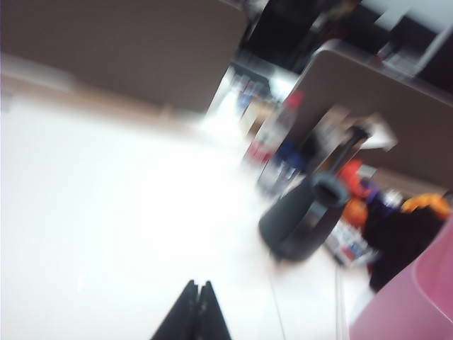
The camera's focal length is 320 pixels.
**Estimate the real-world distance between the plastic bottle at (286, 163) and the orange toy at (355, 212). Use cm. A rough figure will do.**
22

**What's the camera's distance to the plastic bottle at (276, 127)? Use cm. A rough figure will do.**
77

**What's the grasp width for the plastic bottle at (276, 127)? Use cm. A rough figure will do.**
6

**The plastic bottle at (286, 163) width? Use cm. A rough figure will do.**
7

